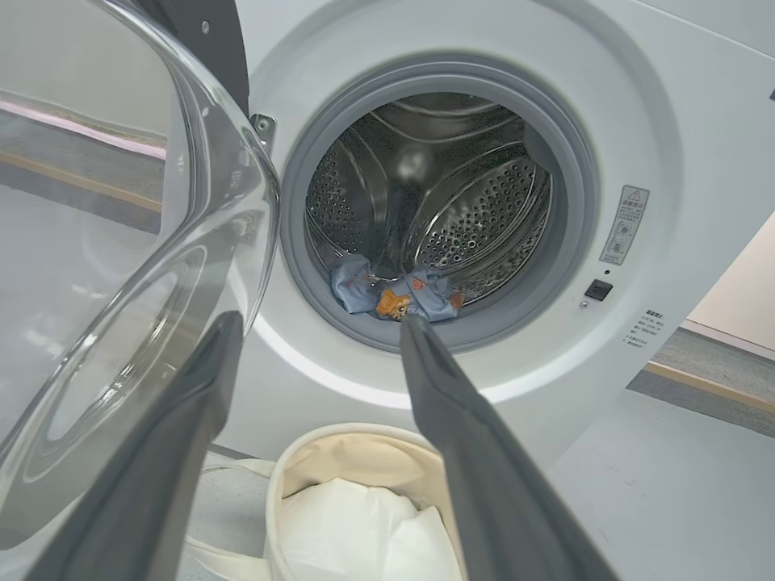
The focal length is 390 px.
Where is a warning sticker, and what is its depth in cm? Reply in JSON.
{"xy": [635, 196], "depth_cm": 37.4}
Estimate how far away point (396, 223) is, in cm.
79.6
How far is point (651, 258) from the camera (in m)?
0.392
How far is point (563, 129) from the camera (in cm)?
35.5
